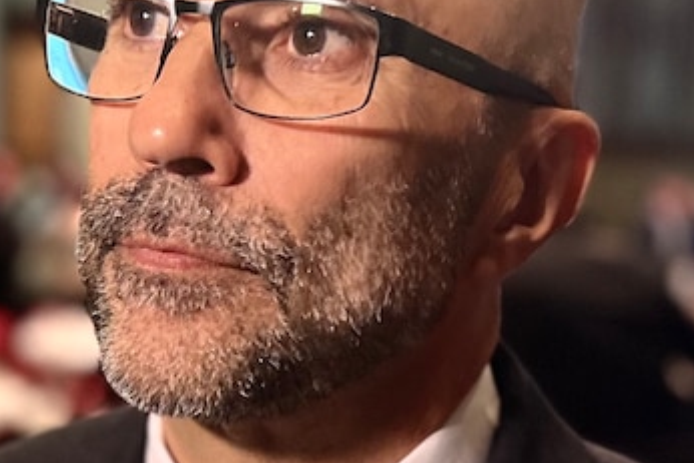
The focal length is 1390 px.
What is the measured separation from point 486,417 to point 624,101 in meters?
15.3

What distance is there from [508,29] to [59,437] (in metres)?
0.54

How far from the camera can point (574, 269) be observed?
2.05m

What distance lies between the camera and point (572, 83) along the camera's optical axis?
3.45 feet

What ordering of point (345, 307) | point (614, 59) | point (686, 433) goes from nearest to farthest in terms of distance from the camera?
point (345, 307) < point (686, 433) < point (614, 59)

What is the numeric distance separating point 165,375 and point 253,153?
0.16 meters

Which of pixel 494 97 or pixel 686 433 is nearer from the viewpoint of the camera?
pixel 494 97

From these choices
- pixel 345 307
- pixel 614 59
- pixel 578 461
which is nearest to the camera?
pixel 345 307

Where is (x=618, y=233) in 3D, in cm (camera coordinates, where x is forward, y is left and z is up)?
(1443, -273, -3)

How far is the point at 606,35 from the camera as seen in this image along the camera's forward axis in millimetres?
15878

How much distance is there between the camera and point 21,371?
6.13 m

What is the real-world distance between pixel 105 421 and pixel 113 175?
33 cm

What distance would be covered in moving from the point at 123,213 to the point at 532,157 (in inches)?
11.9

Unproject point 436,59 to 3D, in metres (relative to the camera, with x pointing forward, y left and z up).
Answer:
(0.93, -0.06, 0.11)

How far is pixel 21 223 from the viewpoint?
11537 mm

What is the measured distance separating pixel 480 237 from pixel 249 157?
0.61ft

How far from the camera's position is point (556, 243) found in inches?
85.7

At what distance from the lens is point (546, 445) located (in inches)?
42.0

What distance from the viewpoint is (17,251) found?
10.5m

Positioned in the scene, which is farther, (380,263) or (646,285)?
(646,285)

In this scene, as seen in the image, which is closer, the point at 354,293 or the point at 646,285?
the point at 354,293

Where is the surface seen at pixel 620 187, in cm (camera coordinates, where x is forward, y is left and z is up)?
(1640, -311, 49)

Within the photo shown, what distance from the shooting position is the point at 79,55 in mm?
1071
